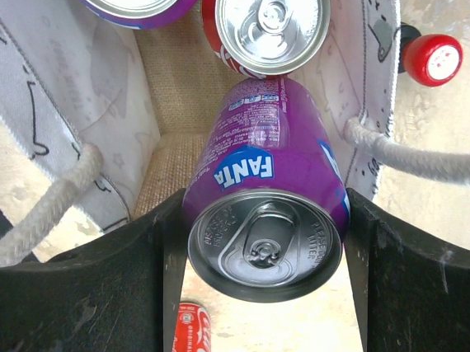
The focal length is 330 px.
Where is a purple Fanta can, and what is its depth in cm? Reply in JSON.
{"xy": [266, 206], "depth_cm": 10.6}
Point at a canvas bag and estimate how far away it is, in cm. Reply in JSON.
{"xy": [74, 86], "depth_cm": 15.3}
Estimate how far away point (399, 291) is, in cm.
7.9
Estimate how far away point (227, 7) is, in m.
0.141
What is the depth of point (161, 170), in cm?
20.3
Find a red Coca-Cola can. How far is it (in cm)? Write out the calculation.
Pixel: (266, 4)
Opposite edges: (203, 18), (329, 18)
Size in pixels = 329 - 203 = 126 px
Physical size ≈ 6.0 cm
Depth = focal length · physical size / size in pixels = 330 · 6.0 / 126 = 15.7 cm
